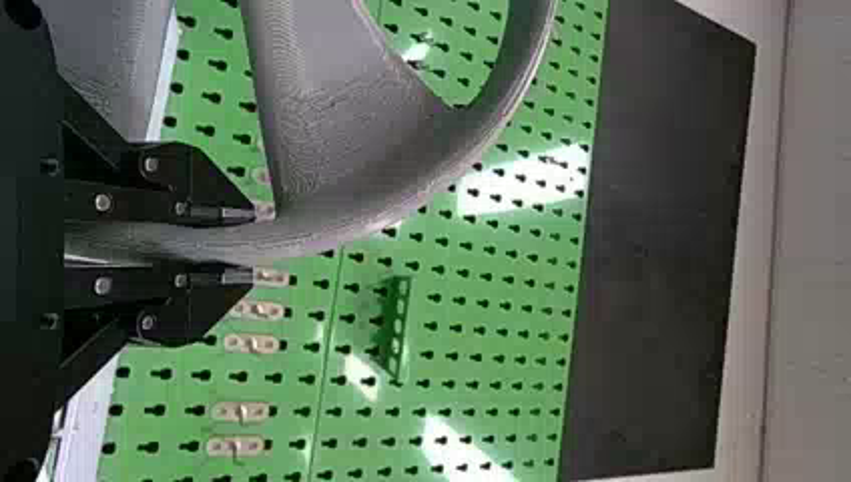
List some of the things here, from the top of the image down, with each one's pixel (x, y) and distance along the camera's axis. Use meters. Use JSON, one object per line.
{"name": "green pegboard", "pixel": [436, 344], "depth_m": 0.764}
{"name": "black rectangular panel", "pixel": [647, 370], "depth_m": 1.059}

